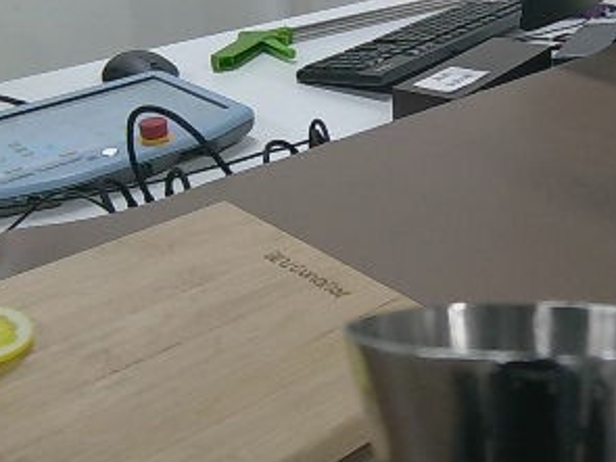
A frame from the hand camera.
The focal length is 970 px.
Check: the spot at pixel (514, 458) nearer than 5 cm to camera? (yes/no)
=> No.
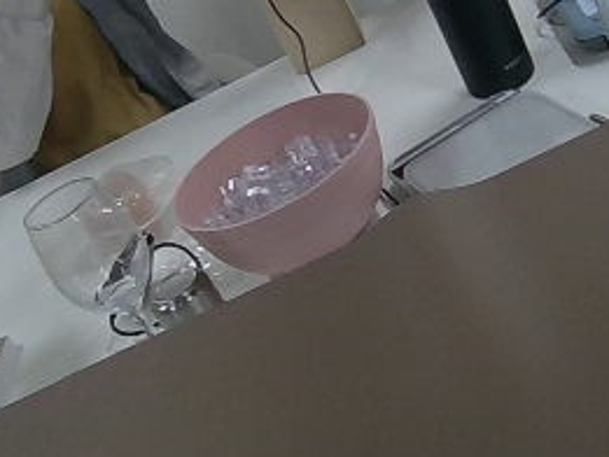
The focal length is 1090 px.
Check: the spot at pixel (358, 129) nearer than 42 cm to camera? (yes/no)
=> No.
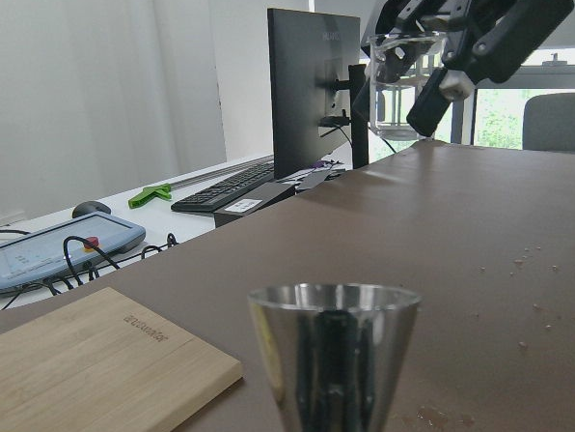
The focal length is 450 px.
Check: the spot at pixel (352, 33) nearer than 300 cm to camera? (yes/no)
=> Yes.
